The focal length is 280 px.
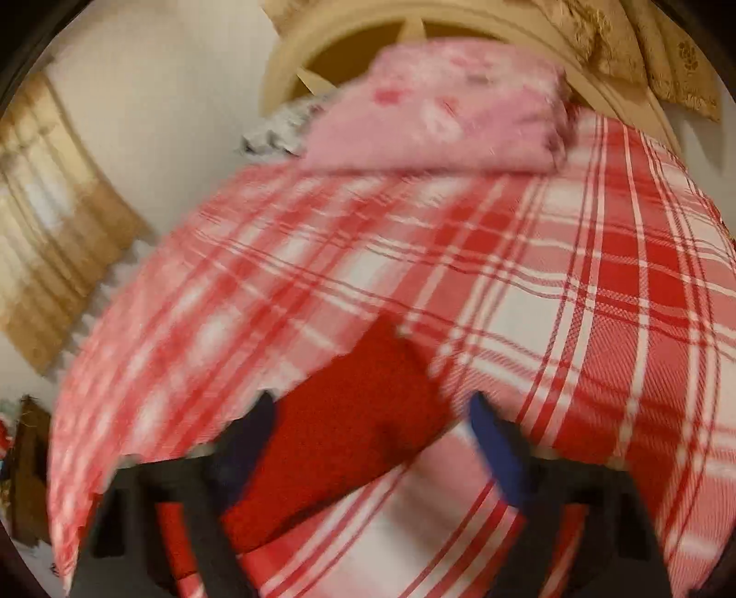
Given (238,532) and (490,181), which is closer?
(238,532)

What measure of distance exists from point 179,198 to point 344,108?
1.711 meters

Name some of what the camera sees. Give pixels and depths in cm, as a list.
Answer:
- pink folded blanket (441, 115): 32.2 cm
- plaid cover (552, 299): 15.7 cm

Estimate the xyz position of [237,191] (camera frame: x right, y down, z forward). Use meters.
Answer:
(-0.414, -0.391, 0.748)

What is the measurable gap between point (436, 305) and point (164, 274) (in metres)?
0.703

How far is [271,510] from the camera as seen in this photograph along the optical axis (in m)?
0.158

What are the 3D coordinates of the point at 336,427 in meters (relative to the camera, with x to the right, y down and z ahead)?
(-0.023, 0.074, 0.180)

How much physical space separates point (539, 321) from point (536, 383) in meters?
0.043

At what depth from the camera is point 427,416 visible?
15.3 cm

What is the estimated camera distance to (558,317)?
0.147m

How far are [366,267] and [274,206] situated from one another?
33.8cm

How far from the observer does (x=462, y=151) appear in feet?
1.021

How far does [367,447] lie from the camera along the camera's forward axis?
0.160 meters

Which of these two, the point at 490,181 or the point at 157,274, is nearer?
the point at 490,181

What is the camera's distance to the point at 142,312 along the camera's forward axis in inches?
19.91

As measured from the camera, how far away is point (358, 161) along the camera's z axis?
44.5cm

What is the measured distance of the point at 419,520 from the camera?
0.117 metres

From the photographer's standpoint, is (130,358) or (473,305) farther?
(130,358)
